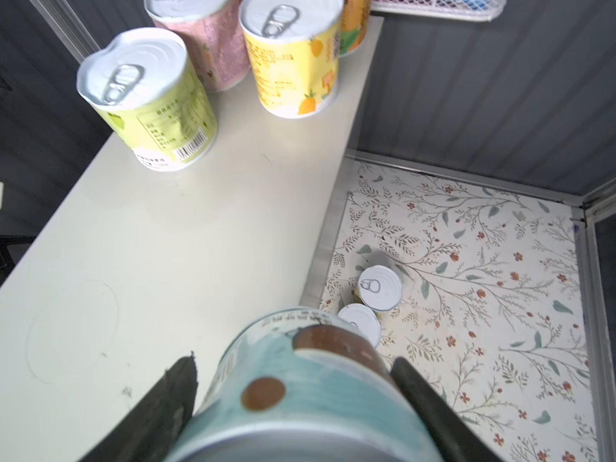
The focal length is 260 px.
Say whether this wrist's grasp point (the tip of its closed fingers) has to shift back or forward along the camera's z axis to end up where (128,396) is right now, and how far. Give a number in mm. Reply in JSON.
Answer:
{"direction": "forward", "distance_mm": 52}

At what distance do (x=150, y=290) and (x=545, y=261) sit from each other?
2.171ft

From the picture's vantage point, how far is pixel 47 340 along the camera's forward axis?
0.524ft

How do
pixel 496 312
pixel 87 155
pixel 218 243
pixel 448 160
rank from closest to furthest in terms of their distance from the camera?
1. pixel 218 243
2. pixel 496 312
3. pixel 448 160
4. pixel 87 155

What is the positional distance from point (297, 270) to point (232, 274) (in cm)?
4.4

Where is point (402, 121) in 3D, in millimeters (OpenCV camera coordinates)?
(197, -217, 555)

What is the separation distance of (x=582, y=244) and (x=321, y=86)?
0.635 metres

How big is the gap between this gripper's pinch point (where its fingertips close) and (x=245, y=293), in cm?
8.0

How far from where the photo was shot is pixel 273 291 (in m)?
0.167

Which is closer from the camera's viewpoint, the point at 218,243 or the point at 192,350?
the point at 192,350

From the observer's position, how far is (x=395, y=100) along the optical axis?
0.518m

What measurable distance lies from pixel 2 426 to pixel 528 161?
79.0 centimetres

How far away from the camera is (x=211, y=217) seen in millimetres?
190

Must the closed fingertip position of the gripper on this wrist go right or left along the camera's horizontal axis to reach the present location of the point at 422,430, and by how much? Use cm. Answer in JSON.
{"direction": "right", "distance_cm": 3.2}

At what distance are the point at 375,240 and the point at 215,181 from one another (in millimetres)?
414

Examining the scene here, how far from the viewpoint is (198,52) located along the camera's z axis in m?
0.206

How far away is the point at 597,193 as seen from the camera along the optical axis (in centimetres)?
57.1

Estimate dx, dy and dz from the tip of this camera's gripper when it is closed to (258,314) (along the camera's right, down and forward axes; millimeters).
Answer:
(-25, 0, 66)

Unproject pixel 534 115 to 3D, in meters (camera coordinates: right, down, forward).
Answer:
(0.393, -0.188, 0.471)

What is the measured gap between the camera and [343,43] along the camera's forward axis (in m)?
0.235

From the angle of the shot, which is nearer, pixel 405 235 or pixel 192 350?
pixel 192 350

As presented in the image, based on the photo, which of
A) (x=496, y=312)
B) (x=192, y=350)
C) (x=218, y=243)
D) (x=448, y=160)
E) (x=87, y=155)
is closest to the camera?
(x=192, y=350)

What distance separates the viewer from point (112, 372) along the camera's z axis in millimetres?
152

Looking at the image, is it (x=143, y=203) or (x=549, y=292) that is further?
(x=549, y=292)

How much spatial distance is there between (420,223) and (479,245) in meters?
0.116

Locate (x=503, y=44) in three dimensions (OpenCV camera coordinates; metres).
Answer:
(0.287, -0.258, 0.394)

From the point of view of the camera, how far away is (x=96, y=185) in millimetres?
205
